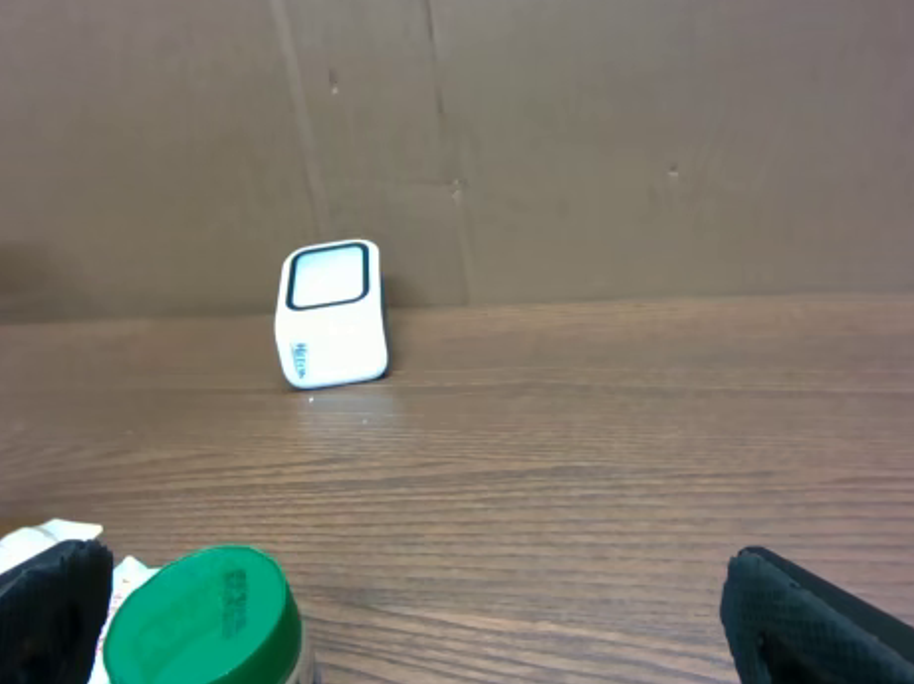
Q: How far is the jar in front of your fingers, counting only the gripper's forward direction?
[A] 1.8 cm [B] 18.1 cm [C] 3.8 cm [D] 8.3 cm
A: [D] 8.3 cm
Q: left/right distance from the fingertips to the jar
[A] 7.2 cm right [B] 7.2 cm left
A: [B] 7.2 cm left
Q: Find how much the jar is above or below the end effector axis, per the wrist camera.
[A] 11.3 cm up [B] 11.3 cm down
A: [B] 11.3 cm down
